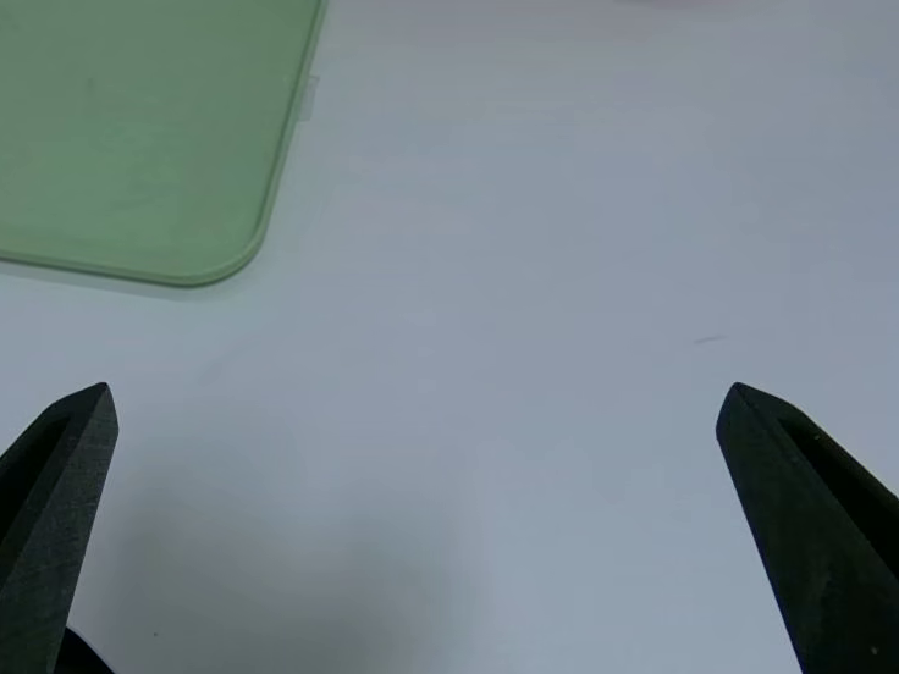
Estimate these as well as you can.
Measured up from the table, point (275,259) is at 0.0 cm.
